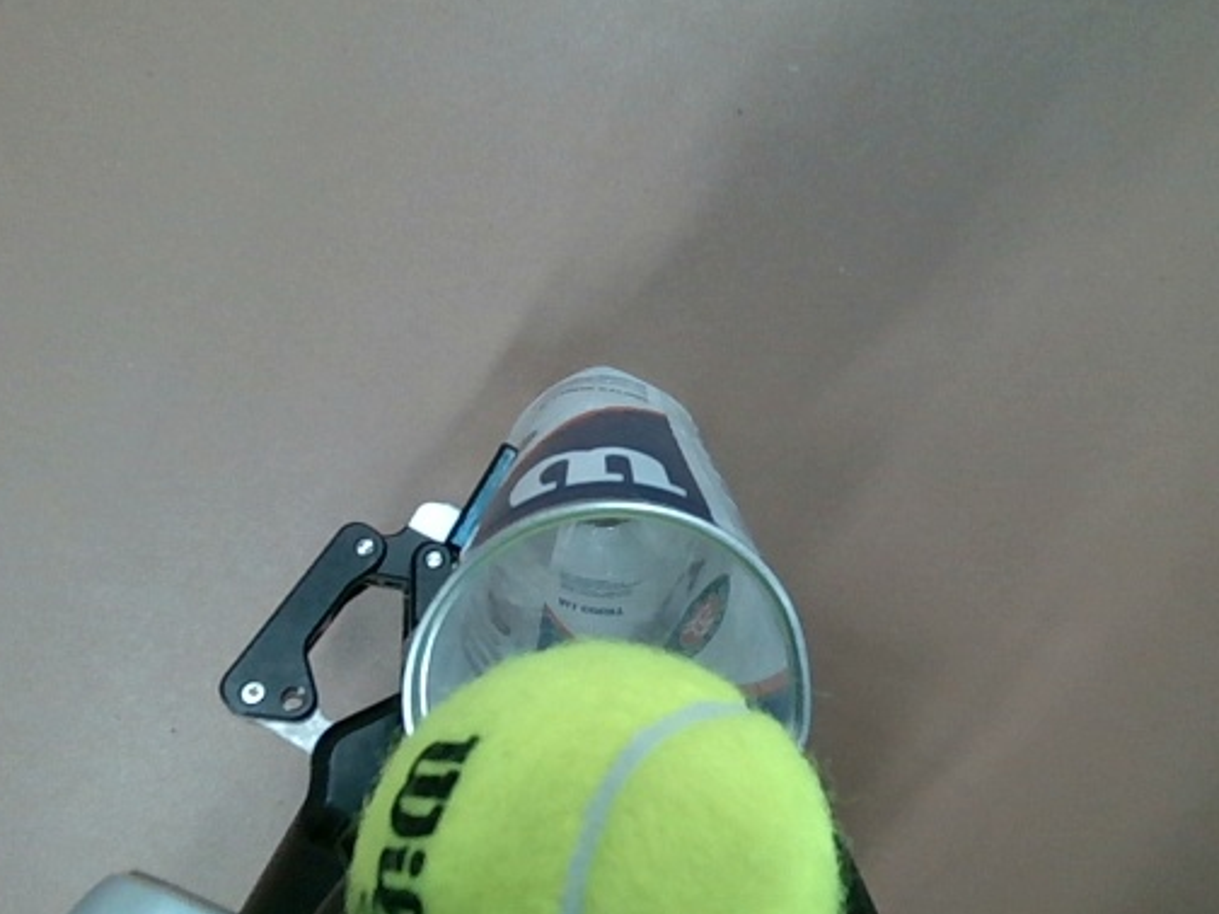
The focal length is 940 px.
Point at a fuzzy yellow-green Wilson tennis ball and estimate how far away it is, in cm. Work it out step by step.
Location: (596, 888)
Endpoints: (351, 874), (838, 874)
Apparent size = 838 − 351 = 487 px
Physical size ≈ 6.2 cm
Distance = focal length × physical size / apparent size = 940 × 6.2 / 487 = 12.0 cm
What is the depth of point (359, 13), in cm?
31.5
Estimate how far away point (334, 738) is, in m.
0.244
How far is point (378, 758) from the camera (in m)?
0.245
